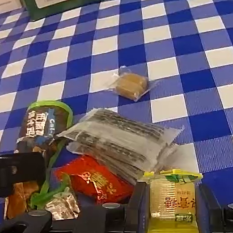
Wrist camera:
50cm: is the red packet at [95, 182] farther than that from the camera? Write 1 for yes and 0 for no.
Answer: 0
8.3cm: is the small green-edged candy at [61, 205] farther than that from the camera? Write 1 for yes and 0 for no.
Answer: 1
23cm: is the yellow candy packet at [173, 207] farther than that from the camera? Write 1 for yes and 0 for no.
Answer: 0
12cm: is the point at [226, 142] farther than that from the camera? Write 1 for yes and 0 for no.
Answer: 1
